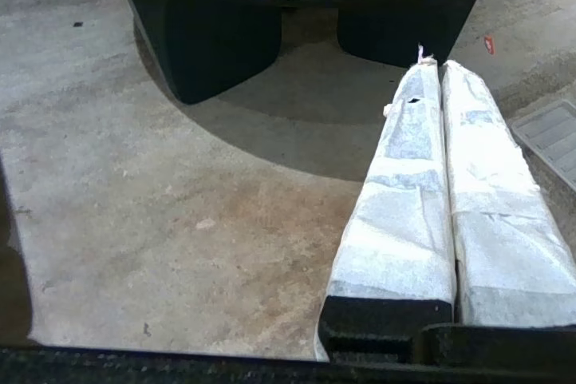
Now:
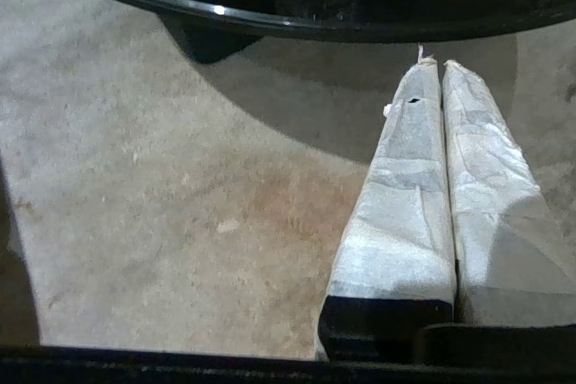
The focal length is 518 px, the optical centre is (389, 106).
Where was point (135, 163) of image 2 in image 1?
[124, 178]
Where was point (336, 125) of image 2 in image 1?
[298, 148]
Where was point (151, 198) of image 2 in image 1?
[138, 204]
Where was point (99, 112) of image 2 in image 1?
[94, 141]
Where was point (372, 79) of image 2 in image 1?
[328, 114]
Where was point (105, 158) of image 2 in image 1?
[98, 174]
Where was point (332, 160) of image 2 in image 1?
[295, 174]
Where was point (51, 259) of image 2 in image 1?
[46, 253]
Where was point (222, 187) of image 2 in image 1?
[200, 194]
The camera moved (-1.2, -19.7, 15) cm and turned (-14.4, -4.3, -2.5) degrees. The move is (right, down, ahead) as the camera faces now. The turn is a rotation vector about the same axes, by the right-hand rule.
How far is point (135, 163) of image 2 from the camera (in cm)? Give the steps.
Same point in image 1: (124, 178)
Lens distortion: small
Corrected for the turn = (124, 178) rotated by (14.4, 4.3, 2.5) degrees = (172, 36)
Parallax in y = 36 - 163 = -127 px
Pixels from centre = 36 - 106 = -70 px
Depth = (focal length · move down - pixels from centre · move ahead) / parallax = (518 · (-19.7) - (-70) · 15) / (-127) = (-10204.6 - (-1050)) / (-127) = -9154.6 / (-127) = 72.1 cm
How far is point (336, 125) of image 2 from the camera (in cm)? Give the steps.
Same point in image 1: (298, 148)
Lens distortion: small
Corrected for the turn = (298, 148) rotated by (14.4, 4.3, 2.5) degrees = (338, 14)
Parallax in y = 14 - 125 = -111 px
Pixels from centre = 14 - 106 = -92 px
Depth = (focal length · move down - pixels from centre · move ahead) / parallax = (518 · (-19.7) - (-92) · 15) / (-111) = (-10204.6 - (-1380)) / (-111) = -8824.6 / (-111) = 79.5 cm
